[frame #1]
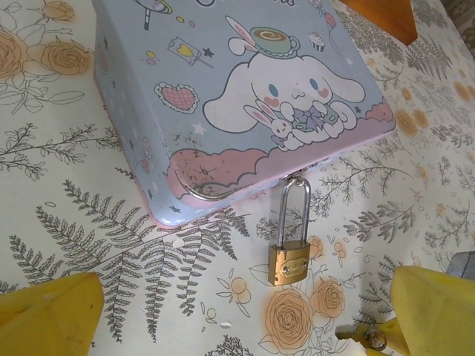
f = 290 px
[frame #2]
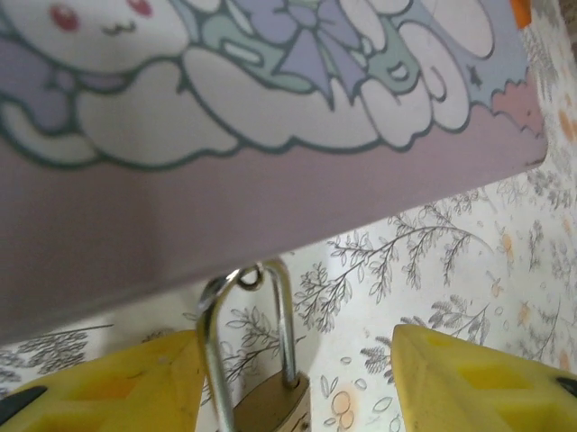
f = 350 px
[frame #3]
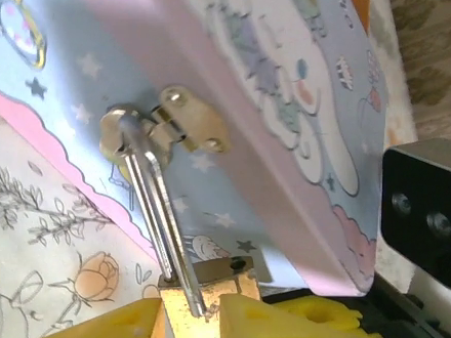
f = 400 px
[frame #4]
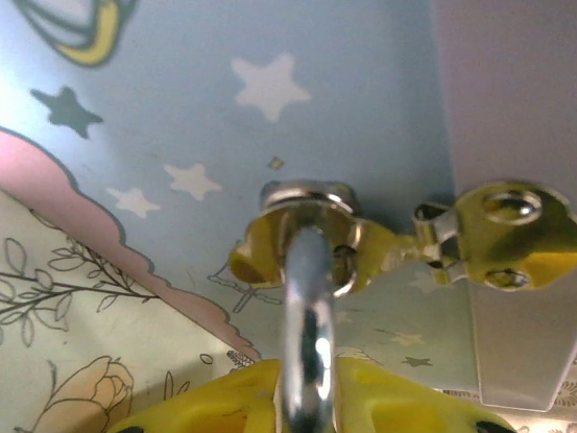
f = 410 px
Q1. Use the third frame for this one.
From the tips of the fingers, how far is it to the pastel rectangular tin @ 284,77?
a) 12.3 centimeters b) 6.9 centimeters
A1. b

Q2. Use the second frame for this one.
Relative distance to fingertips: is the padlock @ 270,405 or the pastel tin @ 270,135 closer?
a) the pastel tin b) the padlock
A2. b

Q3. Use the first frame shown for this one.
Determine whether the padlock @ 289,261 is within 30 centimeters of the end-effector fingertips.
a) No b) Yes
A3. b

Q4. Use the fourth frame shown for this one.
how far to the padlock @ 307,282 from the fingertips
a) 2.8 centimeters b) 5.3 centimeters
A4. b

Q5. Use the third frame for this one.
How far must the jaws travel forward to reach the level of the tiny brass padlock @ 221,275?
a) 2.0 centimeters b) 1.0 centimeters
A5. a

